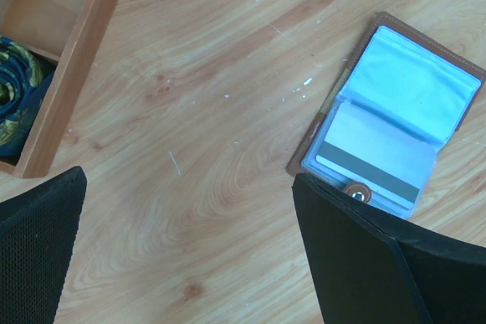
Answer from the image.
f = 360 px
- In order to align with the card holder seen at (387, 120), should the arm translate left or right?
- Right.
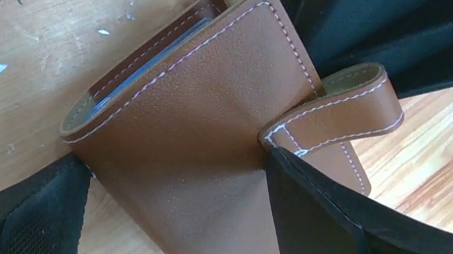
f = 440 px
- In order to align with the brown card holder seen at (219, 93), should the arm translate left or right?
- Right.
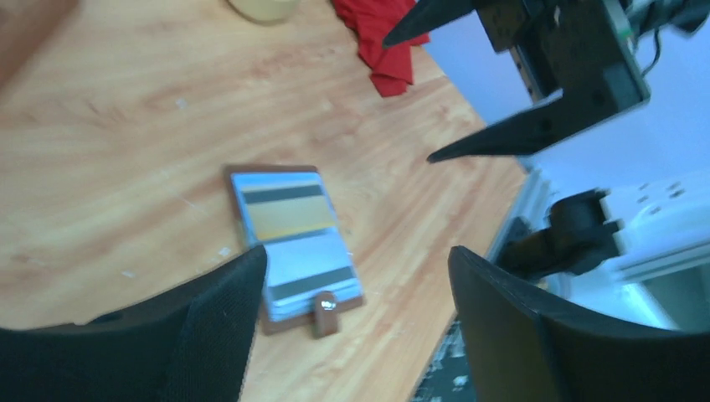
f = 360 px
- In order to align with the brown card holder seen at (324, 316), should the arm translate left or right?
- Left.
